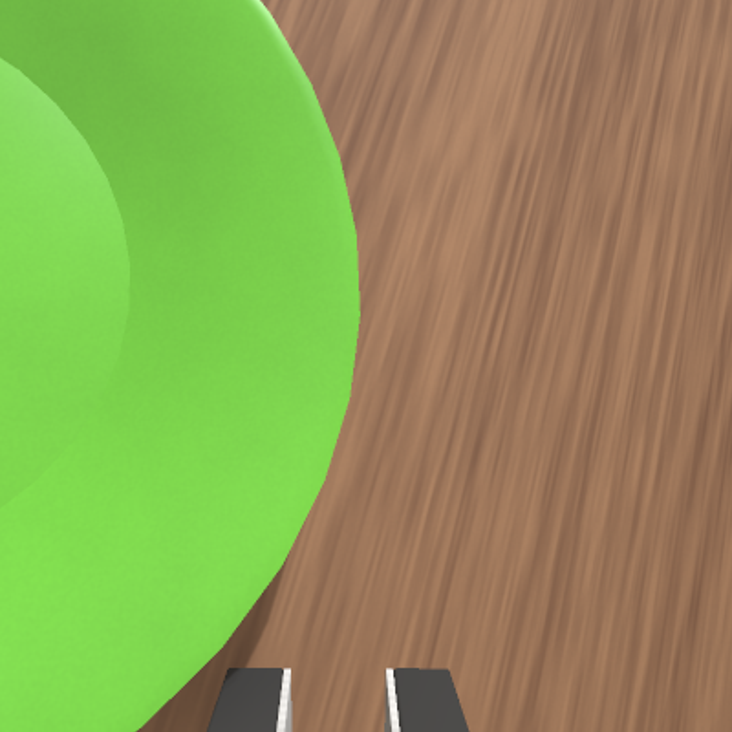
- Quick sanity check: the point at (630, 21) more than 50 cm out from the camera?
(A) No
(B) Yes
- A
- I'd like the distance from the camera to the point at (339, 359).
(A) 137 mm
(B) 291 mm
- A
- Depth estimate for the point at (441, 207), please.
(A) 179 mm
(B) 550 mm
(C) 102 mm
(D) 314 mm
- A
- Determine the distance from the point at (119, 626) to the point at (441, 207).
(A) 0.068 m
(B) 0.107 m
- B
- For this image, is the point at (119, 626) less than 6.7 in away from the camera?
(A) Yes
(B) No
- A
